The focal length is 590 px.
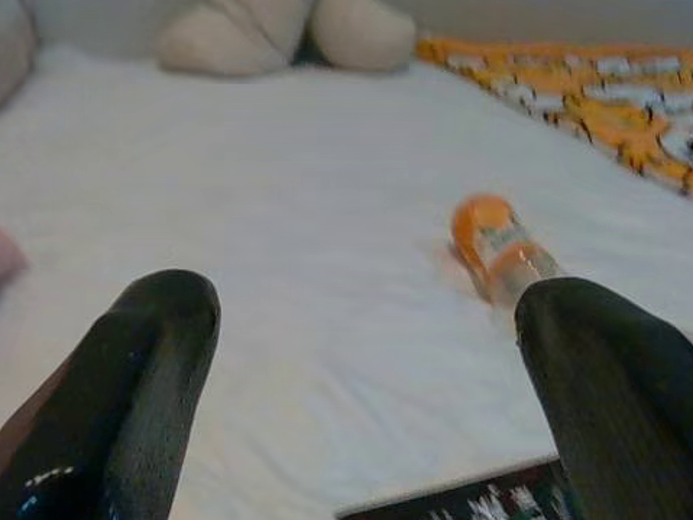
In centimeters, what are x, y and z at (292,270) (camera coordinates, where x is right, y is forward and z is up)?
(-4.4, 49.0, -0.9)

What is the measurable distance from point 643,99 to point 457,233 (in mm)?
675

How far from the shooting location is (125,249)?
19.72 inches

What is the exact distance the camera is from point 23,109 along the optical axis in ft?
2.717

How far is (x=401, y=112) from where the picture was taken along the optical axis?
0.905 meters

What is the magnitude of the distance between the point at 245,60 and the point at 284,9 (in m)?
0.120

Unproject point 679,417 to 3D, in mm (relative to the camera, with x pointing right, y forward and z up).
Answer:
(35, 65, -17)

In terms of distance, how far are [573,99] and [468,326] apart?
0.698m

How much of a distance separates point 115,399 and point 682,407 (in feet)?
0.201

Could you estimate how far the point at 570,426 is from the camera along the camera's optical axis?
0.287 feet

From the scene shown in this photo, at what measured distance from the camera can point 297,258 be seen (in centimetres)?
50.8

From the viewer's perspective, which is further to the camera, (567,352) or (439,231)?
(439,231)

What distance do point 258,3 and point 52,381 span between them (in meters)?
1.089

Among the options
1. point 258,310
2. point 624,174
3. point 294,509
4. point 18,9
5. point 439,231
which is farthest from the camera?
point 18,9

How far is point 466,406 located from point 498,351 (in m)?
0.065

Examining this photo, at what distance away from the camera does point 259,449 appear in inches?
12.64

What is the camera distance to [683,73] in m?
1.212

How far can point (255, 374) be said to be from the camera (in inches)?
14.72

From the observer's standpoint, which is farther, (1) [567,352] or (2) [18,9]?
(2) [18,9]

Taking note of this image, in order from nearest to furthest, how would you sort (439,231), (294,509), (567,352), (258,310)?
(567,352)
(294,509)
(258,310)
(439,231)

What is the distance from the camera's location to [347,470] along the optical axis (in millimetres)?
313

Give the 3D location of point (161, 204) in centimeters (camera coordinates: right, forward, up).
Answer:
(-18.3, 58.0, 5.4)
